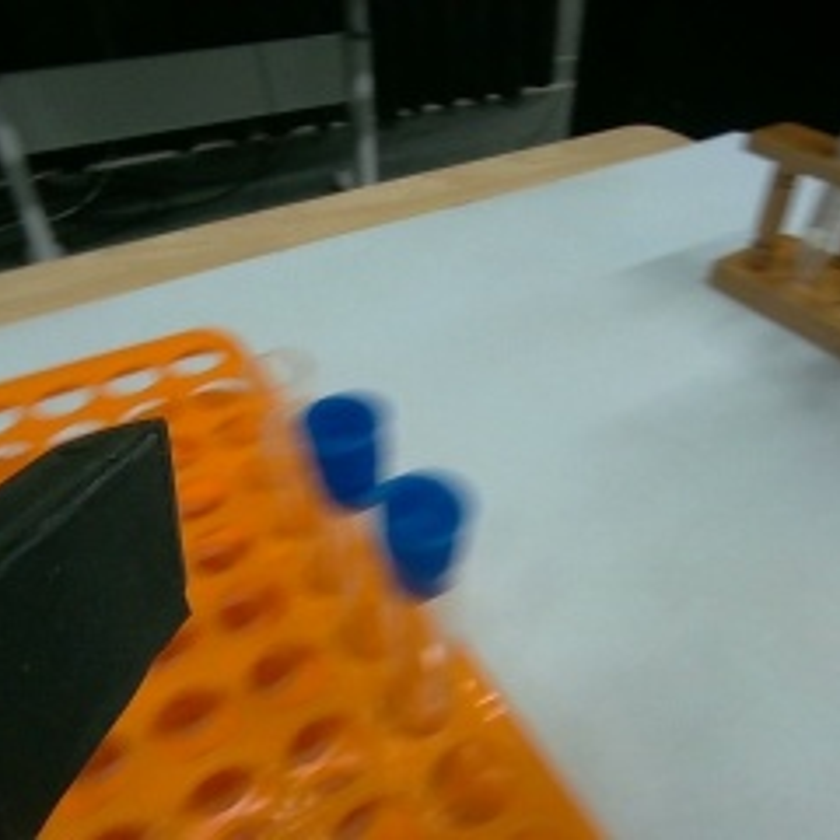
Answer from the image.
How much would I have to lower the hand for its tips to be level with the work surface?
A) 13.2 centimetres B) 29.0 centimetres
A
